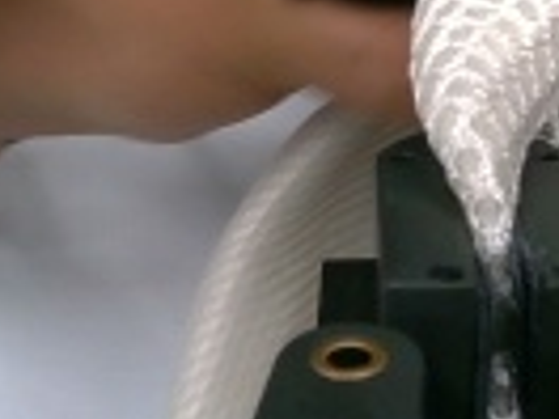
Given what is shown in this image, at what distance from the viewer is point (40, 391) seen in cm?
25.4

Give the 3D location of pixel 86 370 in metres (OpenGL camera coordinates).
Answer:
(-0.050, -0.042, -0.256)

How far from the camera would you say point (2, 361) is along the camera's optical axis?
10.24 inches

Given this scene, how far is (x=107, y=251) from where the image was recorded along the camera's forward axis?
27.6 centimetres

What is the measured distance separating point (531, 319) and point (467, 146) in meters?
0.02

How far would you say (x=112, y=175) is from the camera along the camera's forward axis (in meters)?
0.29

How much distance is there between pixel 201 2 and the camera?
0.16 meters

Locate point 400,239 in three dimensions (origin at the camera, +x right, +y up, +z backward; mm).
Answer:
(11, -3, -84)

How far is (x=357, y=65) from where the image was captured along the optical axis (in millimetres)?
152

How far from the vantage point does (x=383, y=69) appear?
151 mm

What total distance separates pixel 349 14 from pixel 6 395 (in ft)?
0.51

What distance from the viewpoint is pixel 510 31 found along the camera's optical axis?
0.326 ft

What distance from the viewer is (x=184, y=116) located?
188 millimetres

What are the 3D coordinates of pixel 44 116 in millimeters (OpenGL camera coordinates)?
(-52, 21, -215)
